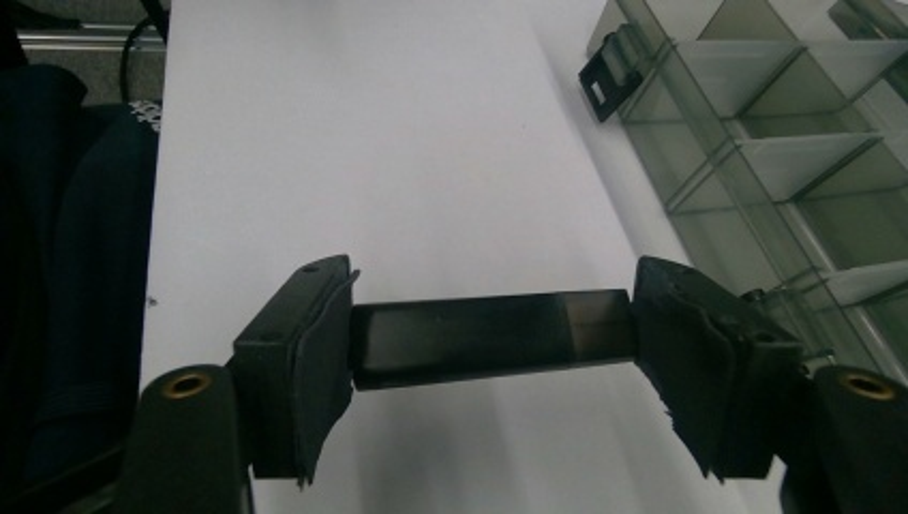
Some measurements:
Input: Quick question, how long is the dark bar @ 435,341? A rough figure will do.
Output: 5 cm or so.
Input: More than 3 cm wide: is that true of the dark bar @ 435,341? Reply YES or NO.
Output: NO.
